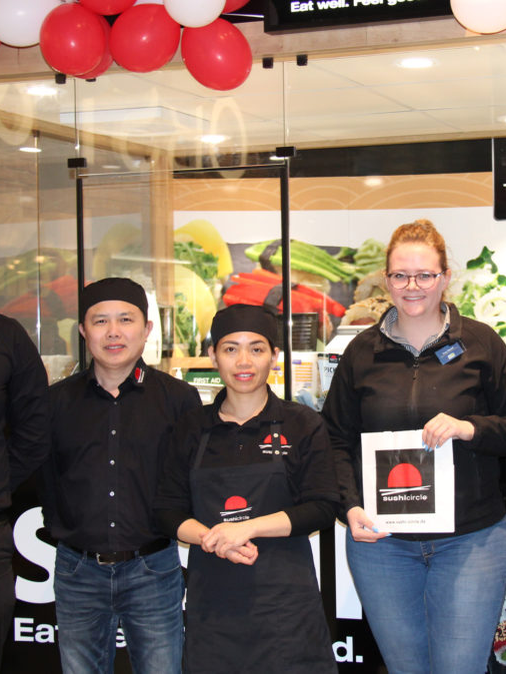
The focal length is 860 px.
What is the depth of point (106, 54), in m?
4.180
